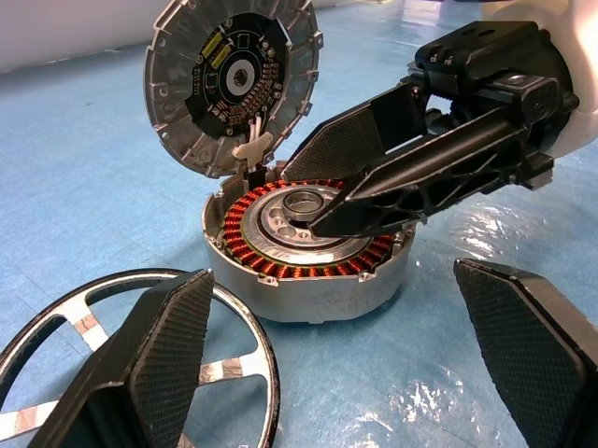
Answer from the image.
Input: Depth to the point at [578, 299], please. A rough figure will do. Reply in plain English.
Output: In camera coordinates, the point at [578, 299] has a depth of 168 millimeters.
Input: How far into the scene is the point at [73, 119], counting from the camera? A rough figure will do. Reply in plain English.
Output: From the viewpoint of this photo, the point at [73, 119] is 311 millimeters away.
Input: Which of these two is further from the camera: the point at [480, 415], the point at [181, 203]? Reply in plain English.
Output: Seen from the camera, of the point at [480, 415] and the point at [181, 203] the further one is the point at [181, 203].
